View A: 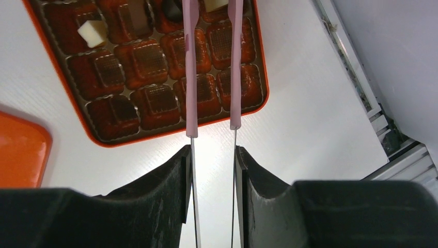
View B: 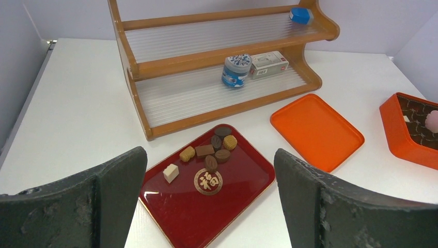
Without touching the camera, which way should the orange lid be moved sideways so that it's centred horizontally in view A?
right
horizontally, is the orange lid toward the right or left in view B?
right
